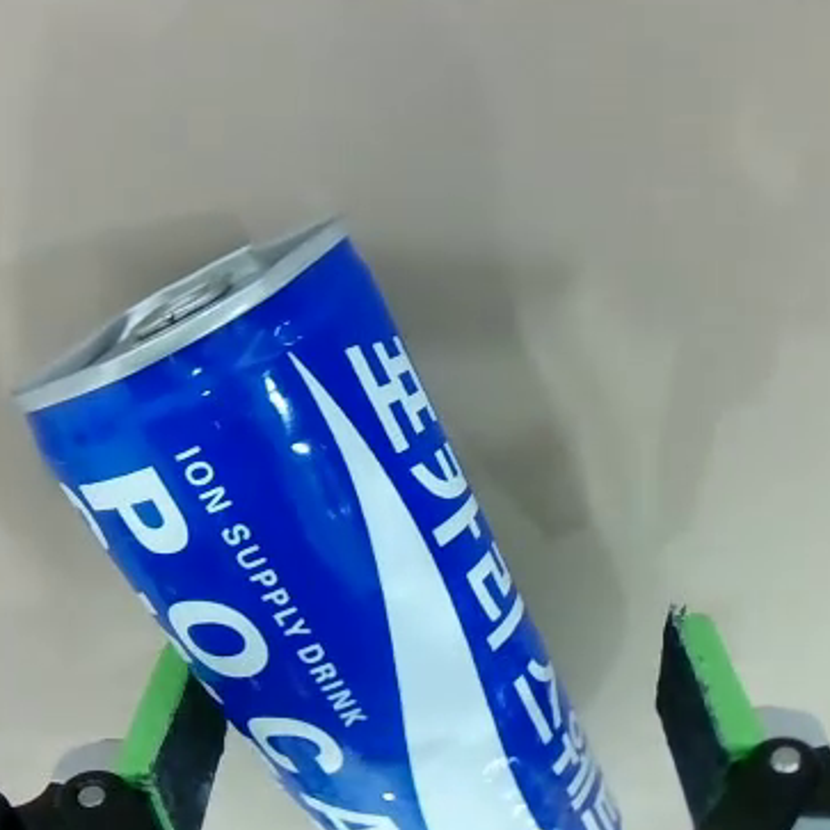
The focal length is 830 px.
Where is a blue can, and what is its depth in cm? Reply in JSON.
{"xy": [241, 437], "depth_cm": 10.5}
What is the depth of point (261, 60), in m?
0.12
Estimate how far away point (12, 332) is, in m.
0.13
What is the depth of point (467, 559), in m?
0.12
